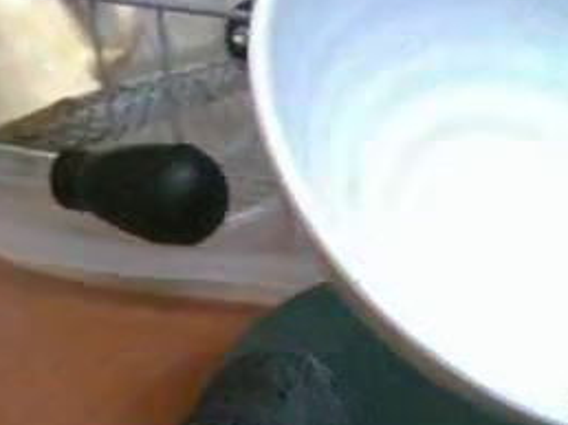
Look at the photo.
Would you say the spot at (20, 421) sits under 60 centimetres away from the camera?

Yes

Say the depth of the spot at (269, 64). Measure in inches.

Roughly 7.0 inches

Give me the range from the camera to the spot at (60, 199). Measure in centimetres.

Roughly 41.2 centimetres

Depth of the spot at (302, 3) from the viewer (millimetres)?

Roughly 200 millimetres

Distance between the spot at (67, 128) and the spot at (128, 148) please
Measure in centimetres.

Roughly 10.7 centimetres

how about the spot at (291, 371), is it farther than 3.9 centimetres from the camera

Yes

